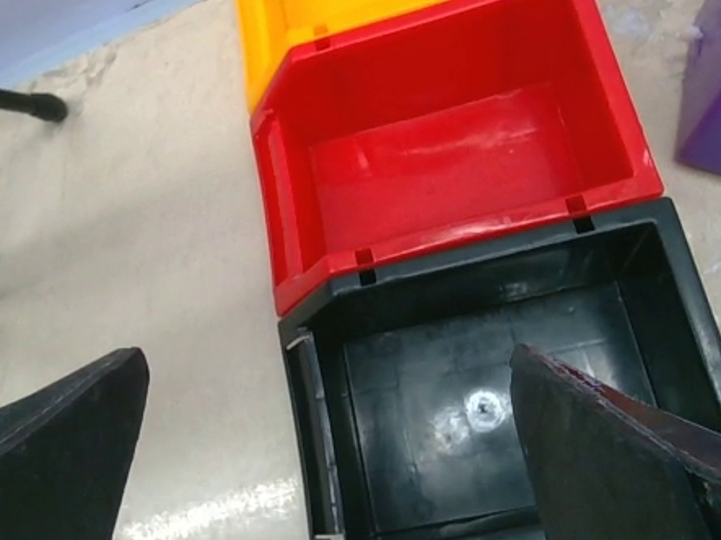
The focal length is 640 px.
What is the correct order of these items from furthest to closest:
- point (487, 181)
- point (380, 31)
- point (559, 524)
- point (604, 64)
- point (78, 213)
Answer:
point (78, 213) > point (487, 181) > point (380, 31) > point (604, 64) > point (559, 524)

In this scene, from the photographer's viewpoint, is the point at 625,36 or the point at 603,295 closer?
the point at 603,295

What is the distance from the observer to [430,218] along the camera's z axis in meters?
0.35

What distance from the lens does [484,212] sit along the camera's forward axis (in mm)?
349

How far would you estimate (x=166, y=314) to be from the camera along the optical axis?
37.2cm

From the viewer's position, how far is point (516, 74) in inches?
13.82

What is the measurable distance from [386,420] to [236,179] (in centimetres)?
17.1

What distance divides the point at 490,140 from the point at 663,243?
0.440 feet

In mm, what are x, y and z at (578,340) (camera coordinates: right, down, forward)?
(107, 35, 320)

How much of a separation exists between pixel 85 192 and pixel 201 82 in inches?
4.12

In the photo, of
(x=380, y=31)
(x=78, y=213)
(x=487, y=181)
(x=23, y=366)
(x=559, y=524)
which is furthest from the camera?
(x=78, y=213)

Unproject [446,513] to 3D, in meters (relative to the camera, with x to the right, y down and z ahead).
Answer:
(0.041, 0.117, 0.308)

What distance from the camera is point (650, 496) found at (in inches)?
3.36

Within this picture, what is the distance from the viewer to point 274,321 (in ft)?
1.17

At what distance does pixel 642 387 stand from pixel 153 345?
261 mm

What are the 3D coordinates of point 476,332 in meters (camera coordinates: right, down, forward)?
(0.059, 0.032, 0.331)

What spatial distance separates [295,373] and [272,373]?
46 mm

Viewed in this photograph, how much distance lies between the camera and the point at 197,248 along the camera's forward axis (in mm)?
381

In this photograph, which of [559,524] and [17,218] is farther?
[17,218]

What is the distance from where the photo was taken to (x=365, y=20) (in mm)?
308

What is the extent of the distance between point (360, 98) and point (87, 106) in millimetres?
207

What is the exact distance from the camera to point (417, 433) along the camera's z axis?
321 mm
